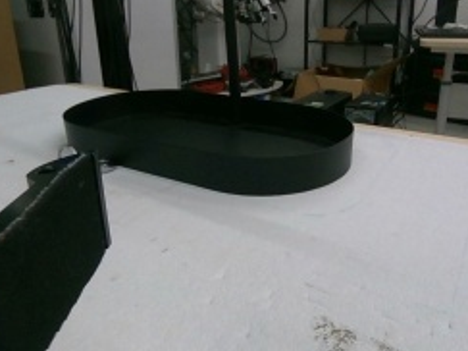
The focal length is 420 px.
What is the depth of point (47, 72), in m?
2.204
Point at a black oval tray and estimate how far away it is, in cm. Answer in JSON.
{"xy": [247, 145], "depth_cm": 40.2}
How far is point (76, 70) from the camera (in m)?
1.496
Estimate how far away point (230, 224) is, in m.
0.266
